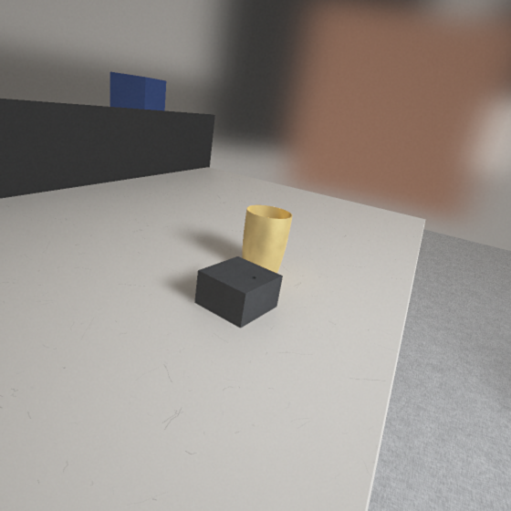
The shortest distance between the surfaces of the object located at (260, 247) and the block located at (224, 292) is 63 millimetres.
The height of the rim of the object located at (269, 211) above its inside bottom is 106 millimetres.
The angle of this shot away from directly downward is 68°.
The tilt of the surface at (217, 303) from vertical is 0°.
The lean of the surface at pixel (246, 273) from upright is 89°.
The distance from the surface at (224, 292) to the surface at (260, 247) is 171 millimetres.
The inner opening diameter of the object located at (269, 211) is 83 millimetres.
